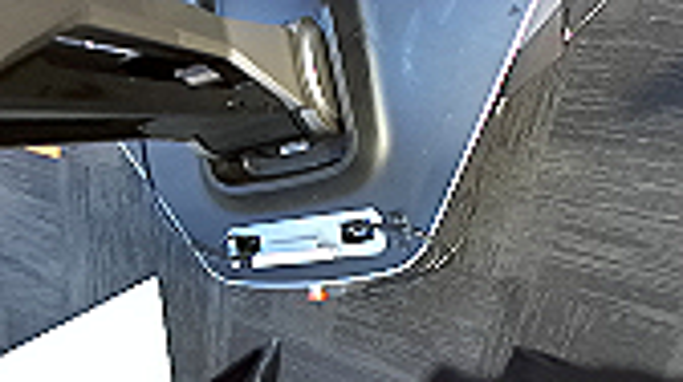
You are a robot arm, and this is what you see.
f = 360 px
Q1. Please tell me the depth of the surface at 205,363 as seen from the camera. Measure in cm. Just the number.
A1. 96.7

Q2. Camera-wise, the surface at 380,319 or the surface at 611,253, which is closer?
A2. surface at 611,253

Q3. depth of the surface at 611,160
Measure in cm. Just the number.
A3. 55.8

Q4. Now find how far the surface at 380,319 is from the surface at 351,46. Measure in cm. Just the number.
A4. 56.4

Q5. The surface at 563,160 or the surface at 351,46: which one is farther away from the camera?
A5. surface at 563,160

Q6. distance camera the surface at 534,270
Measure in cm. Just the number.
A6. 62.5

